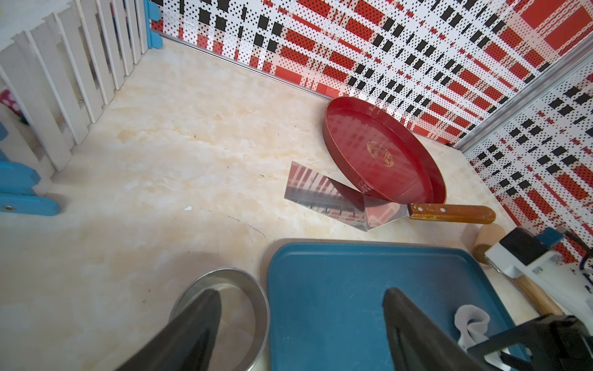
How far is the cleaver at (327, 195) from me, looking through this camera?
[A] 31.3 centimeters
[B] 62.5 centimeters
A
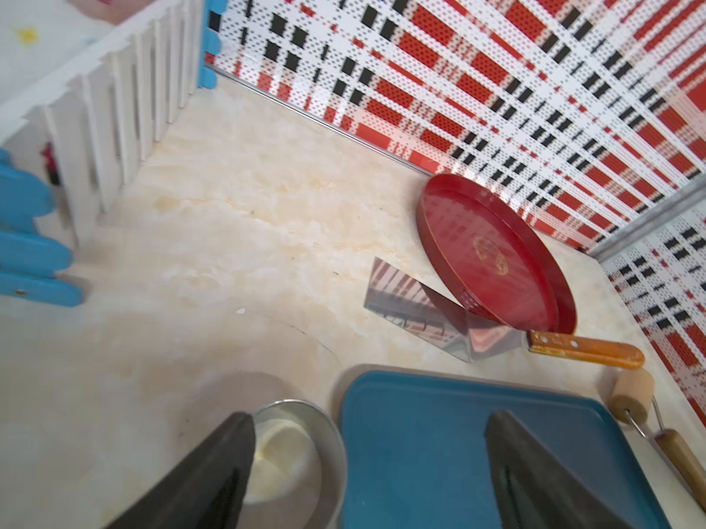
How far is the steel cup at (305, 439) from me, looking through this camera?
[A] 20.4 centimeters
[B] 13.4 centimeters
A
